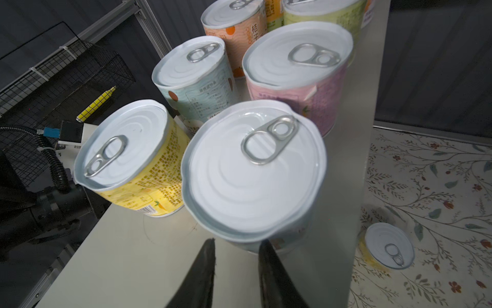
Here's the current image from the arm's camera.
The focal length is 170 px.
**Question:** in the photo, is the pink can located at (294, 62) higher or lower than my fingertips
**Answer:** The pink can located at (294, 62) is higher in the photo.

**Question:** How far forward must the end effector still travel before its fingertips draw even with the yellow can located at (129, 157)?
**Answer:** That'd be 4.1 centimetres.

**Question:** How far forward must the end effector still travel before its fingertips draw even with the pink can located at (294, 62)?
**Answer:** That'd be 6.8 centimetres.

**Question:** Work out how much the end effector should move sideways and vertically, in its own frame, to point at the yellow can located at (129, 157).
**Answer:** Go 7.2 centimetres to the left and 3.1 centimetres up.

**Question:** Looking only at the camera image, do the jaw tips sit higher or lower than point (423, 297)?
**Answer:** The jaw tips are higher in the camera image.

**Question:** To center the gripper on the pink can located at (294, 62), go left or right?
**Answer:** Easy: right.

